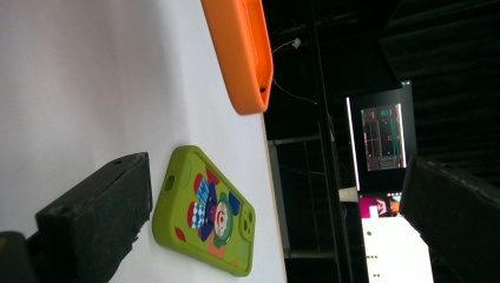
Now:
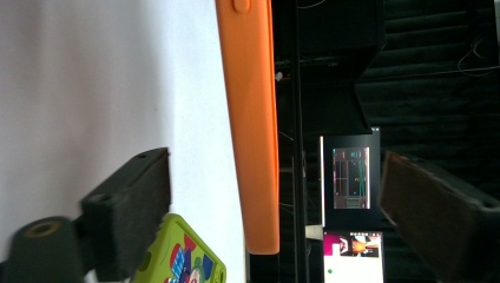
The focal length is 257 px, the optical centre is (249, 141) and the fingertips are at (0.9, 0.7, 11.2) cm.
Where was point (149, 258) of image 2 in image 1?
[172, 180]
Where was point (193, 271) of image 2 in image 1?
[220, 204]
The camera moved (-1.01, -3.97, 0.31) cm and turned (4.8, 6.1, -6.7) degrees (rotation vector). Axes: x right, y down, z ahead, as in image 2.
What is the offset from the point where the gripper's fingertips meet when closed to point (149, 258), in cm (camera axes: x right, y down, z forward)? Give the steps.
Same point in image 1: (172, 180)
Lens distortion: small
Without the rotation = (172, 180) rotated by (-4.8, -6.1, 6.7) degrees = (134, 193)
Disparity in y = 193 - 258 = -65 px
Pixels from centre = 193 - 141 = 52 px
Depth = (focal length * move down - pixels from centre * move ahead) / disparity = (257 * (-3.97) - 52 * 0.31) / (-65) = (-1020.29 - 16.12) / (-65) = -1036.41 / (-65) = 15.9 cm
Right of the camera = (x - centre x) * depth / focal length = (149 - 249) * 15.9 / 257 = -6.2 cm
Down from the camera = (y - centre y) * depth / focal length = (258 - 141) * 15.9 / 257 = 7.2 cm
Offset = (right, down, depth) - fingertips = (-6.2, 7.2, 15.9) - (0.9, 0.7, 11.2) = (-7.1, 6.5, 4.7) cm
Is that point where the fingertips would close? no
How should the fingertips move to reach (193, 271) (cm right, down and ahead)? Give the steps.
Same point in image 1: (220, 204)
Lens distortion: small
Without the rotation = (220, 204) rotated by (-4.8, -6.1, 6.7) degrees = (182, 223)
Disparity in y = 223 - 271 = -48 px
Pixels from centre = 223 - 141 = 82 px
Depth = (focal length * move down - pixels from centre * move ahead) / disparity = (257 * (-3.97) - 82 * 0.31) / (-48) = (-1020.29 - 25.42) / (-48) = -1045.71 / (-48) = 21.8 cm
Right of the camera = (x - centre x) * depth / focal length = (193 - 249) * 21.8 / 257 = -4.8 cm
Down from the camera = (y - centre y) * depth / focal length = (271 - 141) * 21.8 / 257 = 11.0 cm
Offset = (right, down, depth) - fingertips = (-4.8, 11.0, 21.8) - (0.9, 0.7, 11.2) = (-5.7, 10.3, 10.6) cm
Is that point where the fingertips would close? no
